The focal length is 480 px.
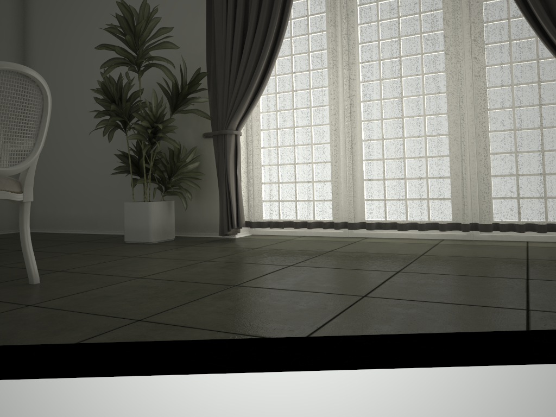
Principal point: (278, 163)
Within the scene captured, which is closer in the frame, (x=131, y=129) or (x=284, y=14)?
(x=284, y=14)

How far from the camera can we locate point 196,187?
14.2ft

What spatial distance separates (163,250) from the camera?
11.8ft

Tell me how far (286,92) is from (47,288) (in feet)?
8.18

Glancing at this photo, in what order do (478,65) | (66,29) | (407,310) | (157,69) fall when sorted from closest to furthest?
(407,310) → (478,65) → (157,69) → (66,29)

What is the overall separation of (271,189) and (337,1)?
165cm

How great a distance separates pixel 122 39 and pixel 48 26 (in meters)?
2.26

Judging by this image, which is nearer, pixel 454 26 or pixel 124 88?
pixel 454 26

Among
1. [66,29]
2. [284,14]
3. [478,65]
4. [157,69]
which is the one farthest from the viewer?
[66,29]

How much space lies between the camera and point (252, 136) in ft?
13.9

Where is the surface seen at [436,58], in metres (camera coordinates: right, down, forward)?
(1.16, -0.77, 3.51)

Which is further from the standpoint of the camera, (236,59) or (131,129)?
(131,129)

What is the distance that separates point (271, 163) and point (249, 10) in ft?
4.38

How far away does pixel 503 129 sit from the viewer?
3.31 meters

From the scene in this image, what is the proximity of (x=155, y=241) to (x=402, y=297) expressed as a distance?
2.71 m

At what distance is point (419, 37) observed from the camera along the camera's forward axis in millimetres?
3589

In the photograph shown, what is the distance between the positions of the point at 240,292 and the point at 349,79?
7.45 feet

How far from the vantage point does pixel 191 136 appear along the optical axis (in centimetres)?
464

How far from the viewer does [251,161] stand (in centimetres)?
421

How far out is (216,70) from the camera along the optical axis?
4.22 meters

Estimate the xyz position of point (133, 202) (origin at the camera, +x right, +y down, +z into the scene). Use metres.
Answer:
(-1.26, 0.35, 4.18)

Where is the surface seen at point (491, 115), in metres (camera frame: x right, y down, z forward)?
(1.52, -0.34, 3.41)

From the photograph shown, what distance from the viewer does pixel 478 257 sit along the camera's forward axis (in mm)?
2857
